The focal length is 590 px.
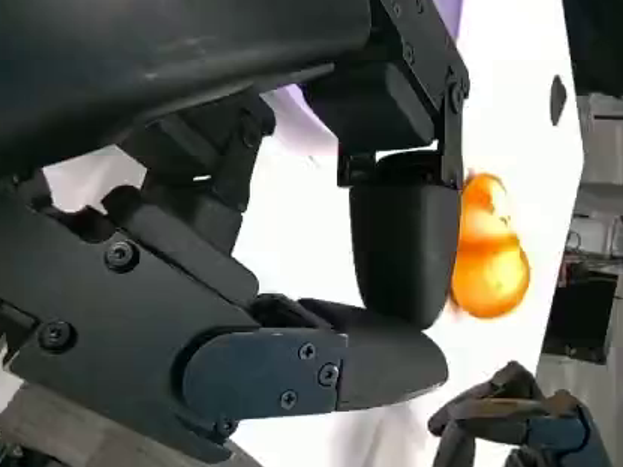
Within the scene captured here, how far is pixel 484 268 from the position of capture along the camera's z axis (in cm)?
37.9

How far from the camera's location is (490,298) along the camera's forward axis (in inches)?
15.17

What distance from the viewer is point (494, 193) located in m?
0.401

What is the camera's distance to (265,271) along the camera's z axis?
0.248 meters

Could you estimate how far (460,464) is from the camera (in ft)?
0.919

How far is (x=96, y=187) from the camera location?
0.612 ft

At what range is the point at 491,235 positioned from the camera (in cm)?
37.9

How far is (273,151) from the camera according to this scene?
24.3 cm
